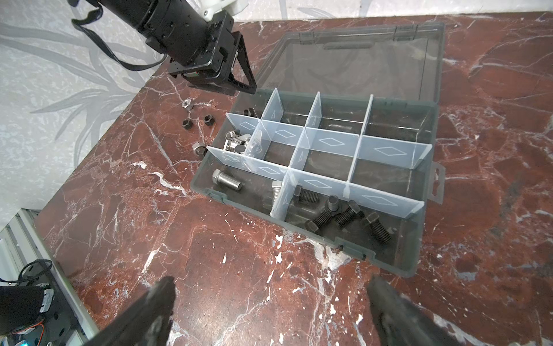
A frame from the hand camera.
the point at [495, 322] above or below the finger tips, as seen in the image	below
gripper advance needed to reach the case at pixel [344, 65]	0.358 meters
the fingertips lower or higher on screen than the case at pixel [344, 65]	lower
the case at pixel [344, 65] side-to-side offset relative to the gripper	0.150 meters right
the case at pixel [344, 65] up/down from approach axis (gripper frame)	0.093 meters up
